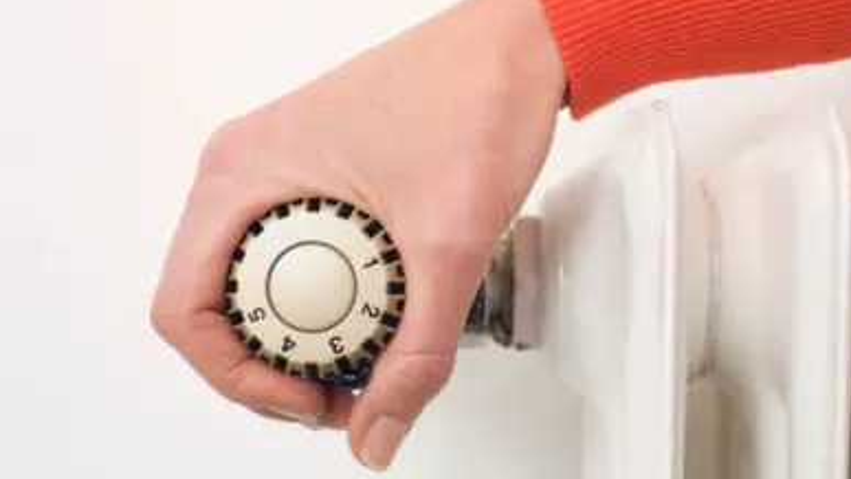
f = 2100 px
<question>Grasp planning: width of the beige dial?
1) 2.6 centimeters
2) 4.9 centimeters
3) 0.8 centimeters
4) 1.4 centimeters</question>
<answer>2</answer>
